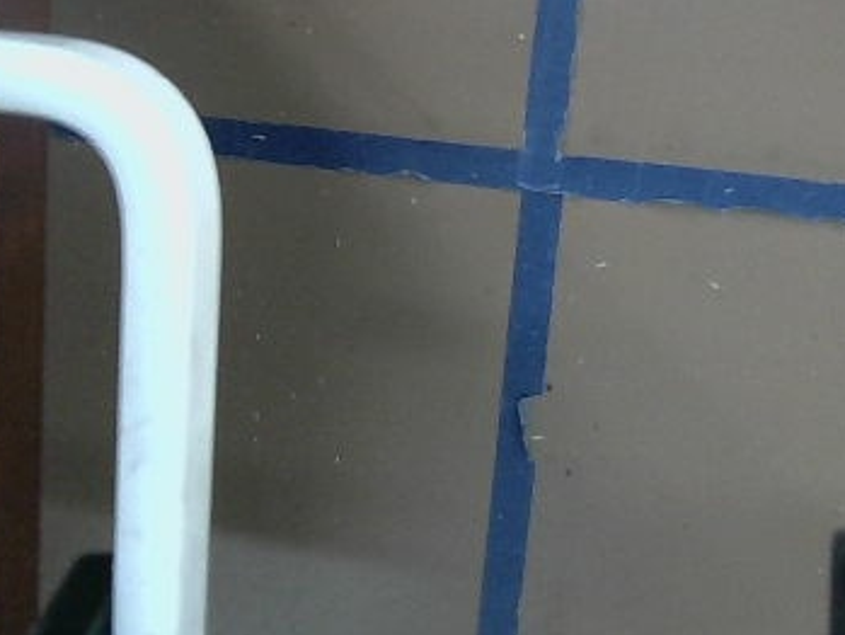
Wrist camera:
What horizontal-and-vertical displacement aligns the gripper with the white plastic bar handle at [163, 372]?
37 millimeters to the left and 38 millimeters up
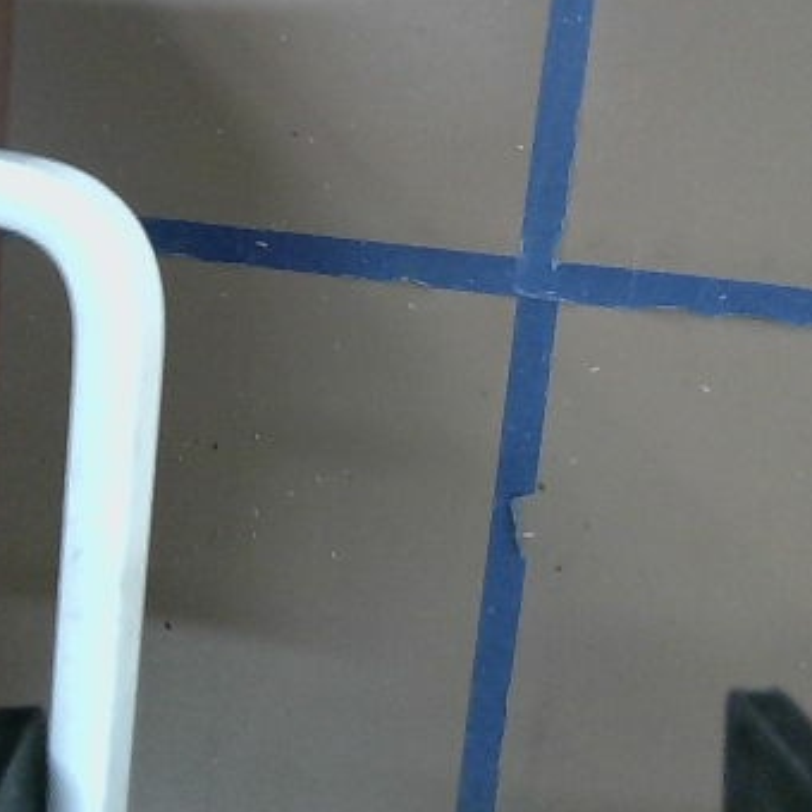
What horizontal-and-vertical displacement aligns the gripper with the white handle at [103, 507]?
34 millimeters to the left and 39 millimeters up
